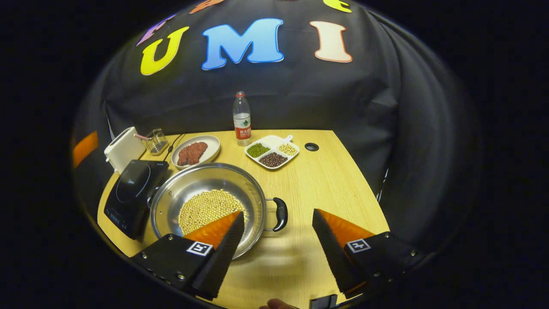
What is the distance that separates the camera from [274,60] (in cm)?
38.4

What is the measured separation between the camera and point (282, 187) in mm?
333

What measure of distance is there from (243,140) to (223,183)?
212 millimetres

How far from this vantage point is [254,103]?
0.501 m

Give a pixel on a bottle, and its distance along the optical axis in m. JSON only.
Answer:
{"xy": [242, 118], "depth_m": 0.425}

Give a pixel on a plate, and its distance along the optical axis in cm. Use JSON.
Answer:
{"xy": [210, 147], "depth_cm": 47.3}

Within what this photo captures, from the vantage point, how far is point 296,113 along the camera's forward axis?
1.734 ft

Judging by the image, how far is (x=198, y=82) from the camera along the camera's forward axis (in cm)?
41.8

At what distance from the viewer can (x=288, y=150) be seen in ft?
1.446

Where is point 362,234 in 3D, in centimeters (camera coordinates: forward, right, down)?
(7.7, 6.9, 6.9)

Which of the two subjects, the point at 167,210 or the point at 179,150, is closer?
the point at 167,210

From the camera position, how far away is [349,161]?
410 millimetres

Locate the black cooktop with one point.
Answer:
(131,190)

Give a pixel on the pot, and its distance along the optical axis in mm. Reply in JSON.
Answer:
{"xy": [206, 189], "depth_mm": 310}

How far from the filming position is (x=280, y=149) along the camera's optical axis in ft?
1.471

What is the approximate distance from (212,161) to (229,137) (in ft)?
0.523

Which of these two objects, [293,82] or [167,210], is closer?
[167,210]

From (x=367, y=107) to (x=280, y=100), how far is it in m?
0.384

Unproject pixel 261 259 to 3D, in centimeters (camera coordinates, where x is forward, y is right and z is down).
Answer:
(18.5, -2.6, 20.9)

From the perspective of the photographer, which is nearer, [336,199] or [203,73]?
[336,199]

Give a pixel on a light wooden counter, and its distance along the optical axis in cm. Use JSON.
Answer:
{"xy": [326, 180], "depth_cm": 34.7}

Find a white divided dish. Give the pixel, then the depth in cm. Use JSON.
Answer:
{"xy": [271, 142], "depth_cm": 48.3}

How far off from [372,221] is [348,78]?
55.5 centimetres
